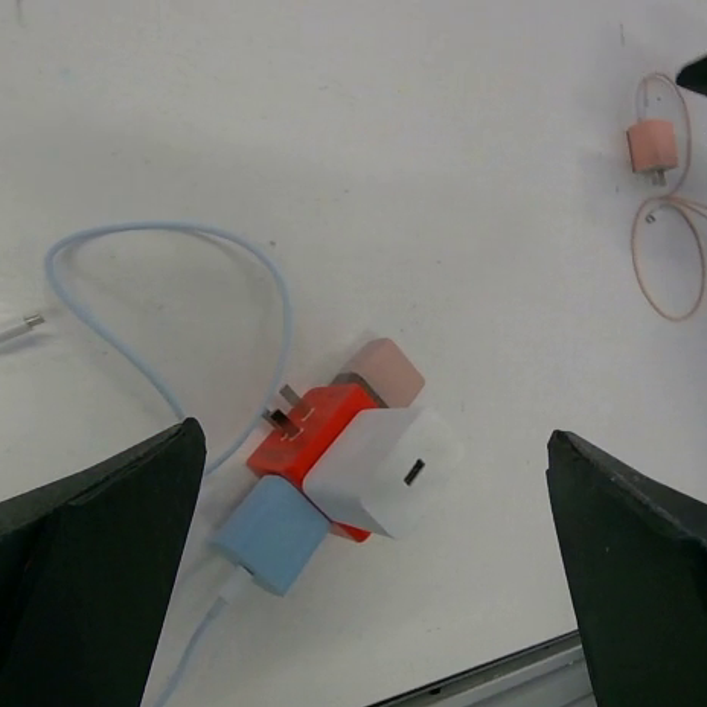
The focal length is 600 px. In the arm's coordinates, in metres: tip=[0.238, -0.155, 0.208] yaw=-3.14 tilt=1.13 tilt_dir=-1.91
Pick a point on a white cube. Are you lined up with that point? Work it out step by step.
White cube: pixel (386, 465)
Spot straight below the gripper: (166, 443)
Offset right in the image: about 0.059 m
Offset up in the image: about -0.008 m
Image right, in the arm's axes = (cos(yaw), sin(yaw)) = (cos(-3.14), sin(-3.14)) = (-1.000, -0.002)
Image up, in the arm's axes = (-sin(yaw), cos(yaw)) = (0.002, -1.000)
Move = offset right * image right + offset up * image up = 0.059 * (-1.000, -0.002) + (-0.008) * (0.002, -1.000) = (-0.059, 0.008) m
Target = tip + move = (0.238, -0.155) + (-0.059, 0.008) = (0.179, -0.147) m
Distance to move = sqrt((-0.059)^2 + 0.008^2) = 0.060 m
Lined up (within 0.02 m)? 0.060 >= 0.02, so no
